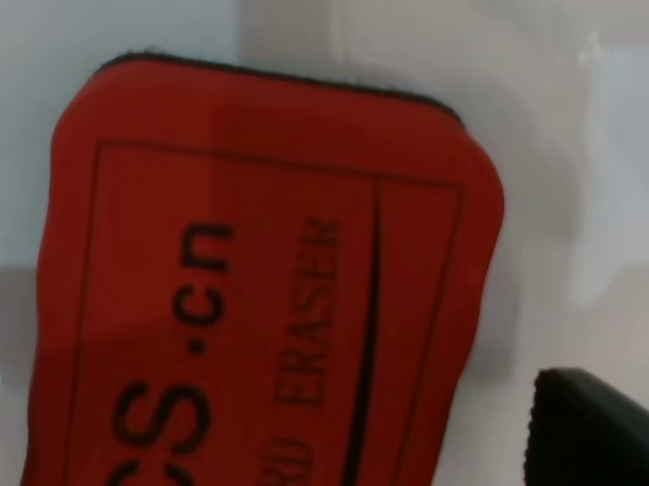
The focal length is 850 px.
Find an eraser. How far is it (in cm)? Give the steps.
Location: (258, 319)
Endpoints: (39, 286), (474, 335)
Size in pixels = √((474 − 39)² + (335 − 286)²) = 438 px
Physical size ≈ 5.7 cm
Depth = focal length × physical size ÷ size in pixels = 850 × 5.7 ÷ 438 = 11.1 cm
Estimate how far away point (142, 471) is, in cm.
11.9
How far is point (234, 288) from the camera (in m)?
0.11
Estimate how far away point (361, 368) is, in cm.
11.4
